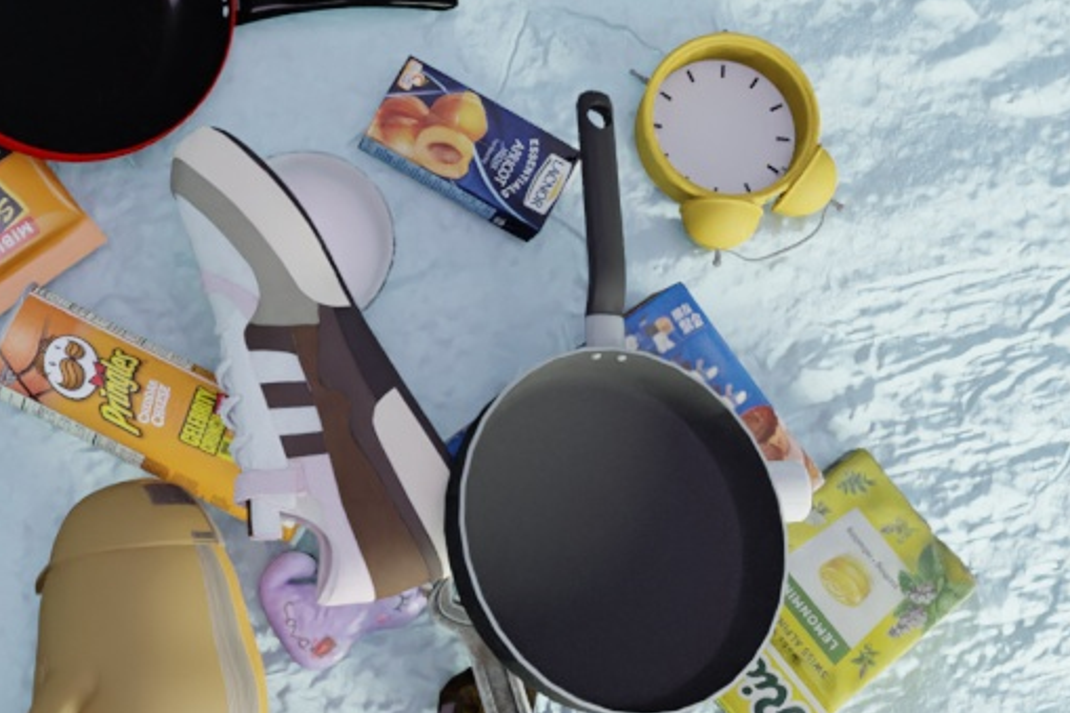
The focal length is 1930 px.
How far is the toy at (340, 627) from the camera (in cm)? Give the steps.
Endpoints: (263, 568), (417, 619)
Physical size ≈ 10.0 cm
Size in the image = √((417 − 263)² + (619 − 568)²) = 162 px
Depth = focal length × physical size ÷ size in the image = 1930 × 10.0 ÷ 162 = 119.1 cm
